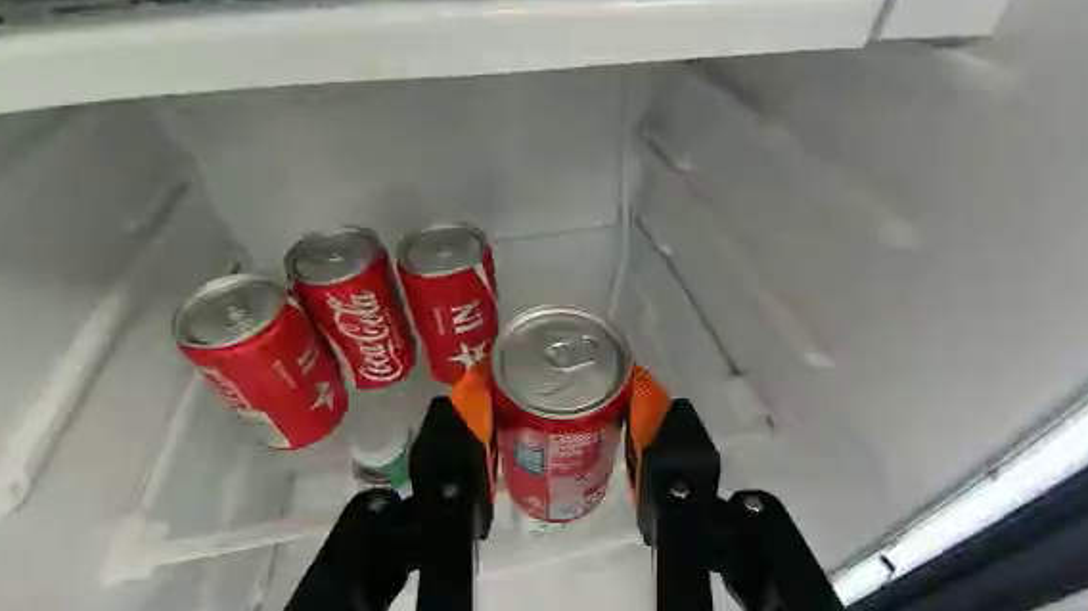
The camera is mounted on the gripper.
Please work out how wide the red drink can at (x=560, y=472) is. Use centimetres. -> About 4.0 centimetres
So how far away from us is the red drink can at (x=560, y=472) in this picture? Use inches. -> About 5.8 inches
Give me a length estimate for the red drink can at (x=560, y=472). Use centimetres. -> About 7.6 centimetres
